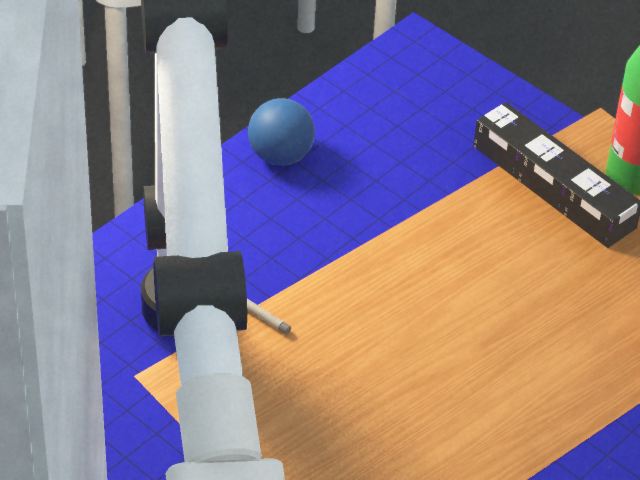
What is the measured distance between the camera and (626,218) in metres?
1.96

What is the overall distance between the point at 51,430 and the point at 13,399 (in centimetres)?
7.6

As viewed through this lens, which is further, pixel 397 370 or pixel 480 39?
pixel 480 39

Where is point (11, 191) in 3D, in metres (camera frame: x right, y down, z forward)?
(-0.152, -0.024, 0.999)

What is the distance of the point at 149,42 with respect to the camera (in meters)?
1.53

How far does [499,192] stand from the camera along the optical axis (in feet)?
6.61

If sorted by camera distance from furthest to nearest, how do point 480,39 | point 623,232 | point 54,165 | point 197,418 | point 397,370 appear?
point 480,39 > point 623,232 > point 397,370 > point 197,418 > point 54,165

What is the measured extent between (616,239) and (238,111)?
129.6 centimetres

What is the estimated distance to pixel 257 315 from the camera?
6.174 ft

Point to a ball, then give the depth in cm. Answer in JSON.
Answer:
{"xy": [281, 132], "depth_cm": 198.0}

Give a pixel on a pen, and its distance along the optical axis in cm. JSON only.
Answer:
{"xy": [268, 317], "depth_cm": 187.6}

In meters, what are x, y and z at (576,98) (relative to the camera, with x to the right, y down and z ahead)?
(0.409, -0.226, 3.230)

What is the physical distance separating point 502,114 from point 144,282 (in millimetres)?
419

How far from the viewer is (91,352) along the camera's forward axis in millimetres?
1476

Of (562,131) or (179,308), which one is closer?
(179,308)

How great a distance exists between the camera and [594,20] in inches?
132.50

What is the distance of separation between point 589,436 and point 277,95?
149.2 cm

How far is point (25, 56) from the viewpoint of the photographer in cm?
106.8

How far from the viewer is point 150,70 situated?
10.618ft
